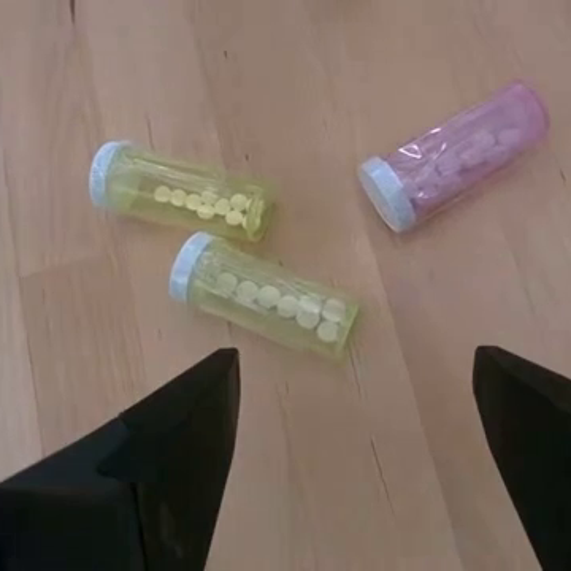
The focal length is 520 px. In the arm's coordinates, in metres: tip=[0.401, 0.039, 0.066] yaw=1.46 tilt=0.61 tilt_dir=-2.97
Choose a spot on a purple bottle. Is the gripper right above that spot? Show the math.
Purple bottle: at (456, 153)
Where the gripper would land: (391, 385)
Offset right in the image ≈ 0.024 m
Offset up in the image ≈ 0.073 m
Image right, in the arm's axes = (cos(yaw), sin(yaw)) = (cos(1.46), sin(1.46)) = (0.111, 0.994)
Image up, in the arm's axes = (-sin(yaw), cos(yaw)) = (-0.994, 0.111)
Move = offset right × image right + offset up × image up = 0.024 × (0.111, 0.994) + 0.073 × (-0.994, 0.111) = (-0.070, 0.032) m
Goal = tip + move = (0.401, 0.039) + (-0.070, 0.032) = (0.331, 0.071) m
Length of the move = √((-0.070)² + 0.032²) = 0.077 m
Lined up (within 0.02 m)? 0.077 ≥ 0.02, so no
